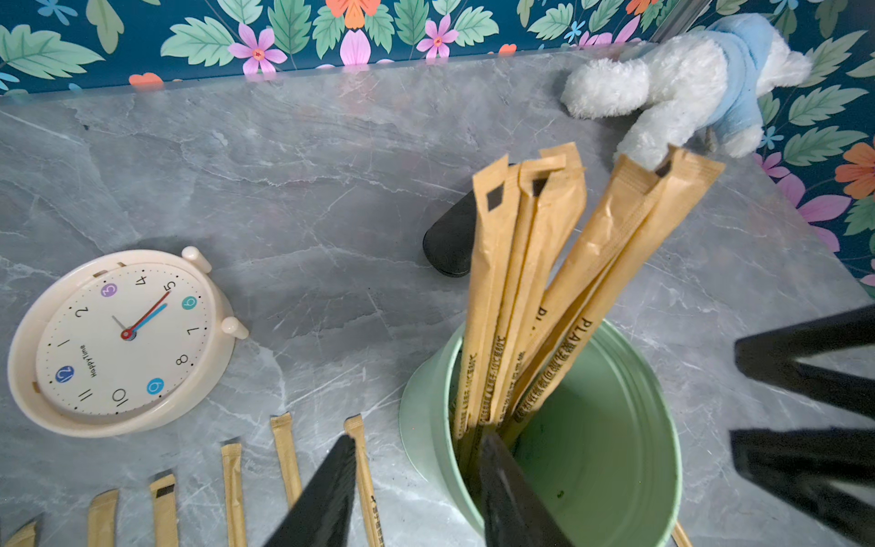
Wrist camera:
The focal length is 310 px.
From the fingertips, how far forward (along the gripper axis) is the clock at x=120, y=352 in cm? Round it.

11

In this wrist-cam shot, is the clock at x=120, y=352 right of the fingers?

No.

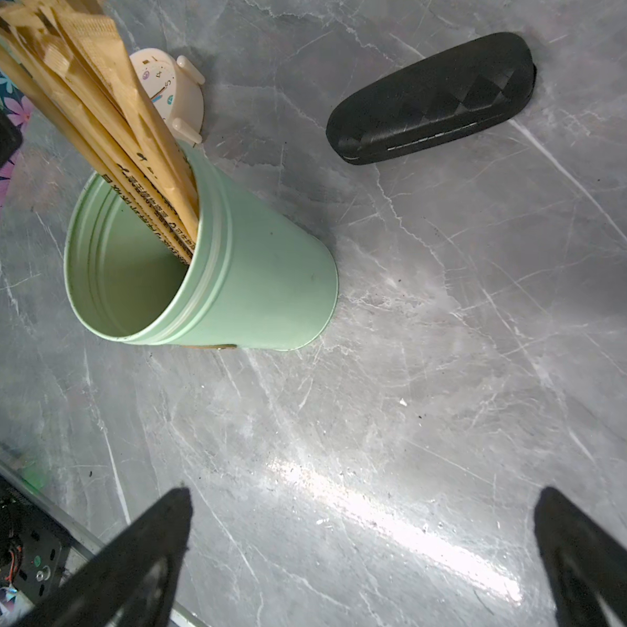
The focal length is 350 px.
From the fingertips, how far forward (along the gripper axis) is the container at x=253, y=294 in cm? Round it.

13

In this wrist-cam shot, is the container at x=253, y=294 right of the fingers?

No.

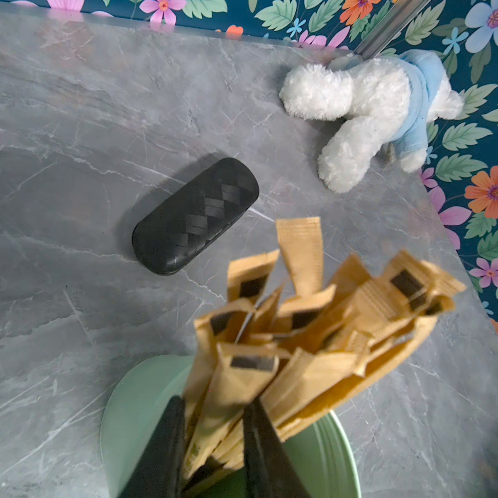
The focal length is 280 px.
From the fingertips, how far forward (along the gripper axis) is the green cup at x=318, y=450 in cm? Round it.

2

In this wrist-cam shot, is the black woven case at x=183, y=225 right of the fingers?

No.

